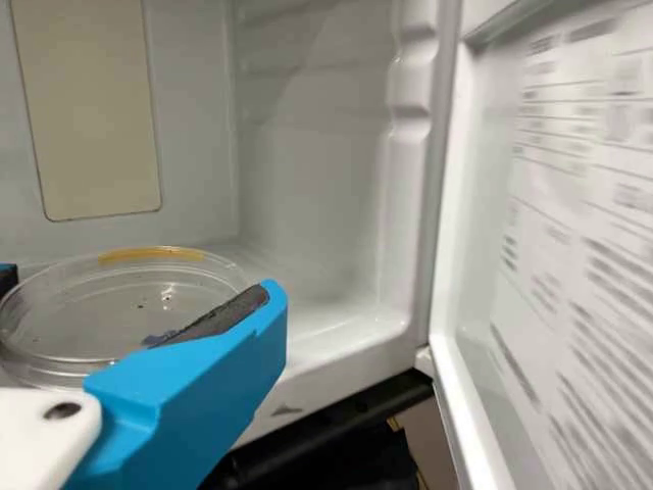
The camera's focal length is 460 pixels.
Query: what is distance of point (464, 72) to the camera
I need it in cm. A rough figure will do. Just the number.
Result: 26
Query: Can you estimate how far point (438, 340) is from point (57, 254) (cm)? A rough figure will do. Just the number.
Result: 34
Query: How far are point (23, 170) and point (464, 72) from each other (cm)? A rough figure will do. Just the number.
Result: 35
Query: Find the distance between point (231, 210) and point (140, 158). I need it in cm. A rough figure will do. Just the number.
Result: 10
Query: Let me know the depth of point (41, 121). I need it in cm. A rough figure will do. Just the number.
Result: 38
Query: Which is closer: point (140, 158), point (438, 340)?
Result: point (438, 340)
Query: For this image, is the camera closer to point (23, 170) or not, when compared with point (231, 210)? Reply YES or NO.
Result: YES.
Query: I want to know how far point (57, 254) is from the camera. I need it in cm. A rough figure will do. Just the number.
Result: 42
